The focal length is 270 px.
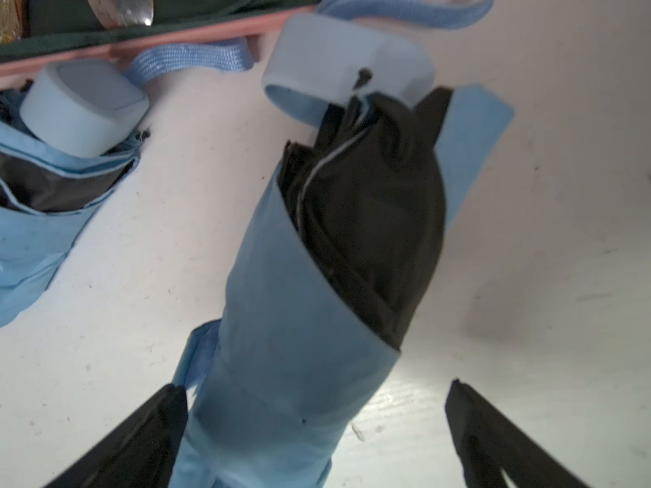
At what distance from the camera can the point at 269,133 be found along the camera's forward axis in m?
0.131

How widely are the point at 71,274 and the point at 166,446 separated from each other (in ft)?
0.463

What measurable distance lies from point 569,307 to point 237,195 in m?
0.148

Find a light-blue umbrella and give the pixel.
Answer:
(302, 287)

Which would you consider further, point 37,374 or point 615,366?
point 37,374

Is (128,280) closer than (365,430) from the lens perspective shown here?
No

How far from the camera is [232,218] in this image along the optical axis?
138 mm

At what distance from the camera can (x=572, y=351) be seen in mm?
112

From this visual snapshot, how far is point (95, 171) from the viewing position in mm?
118

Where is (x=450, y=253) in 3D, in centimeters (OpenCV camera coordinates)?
(5.2, 0.3, 11.8)

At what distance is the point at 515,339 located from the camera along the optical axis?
116mm

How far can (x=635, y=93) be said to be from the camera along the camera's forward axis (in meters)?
0.101

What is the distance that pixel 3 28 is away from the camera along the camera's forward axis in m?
0.148

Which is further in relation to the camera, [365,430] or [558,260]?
[365,430]

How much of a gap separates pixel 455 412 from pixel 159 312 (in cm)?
15.0

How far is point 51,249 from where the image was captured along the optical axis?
0.456 feet

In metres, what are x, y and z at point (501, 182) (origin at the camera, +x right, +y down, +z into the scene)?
(0.069, -0.023, 0.112)

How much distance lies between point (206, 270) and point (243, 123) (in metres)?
0.073
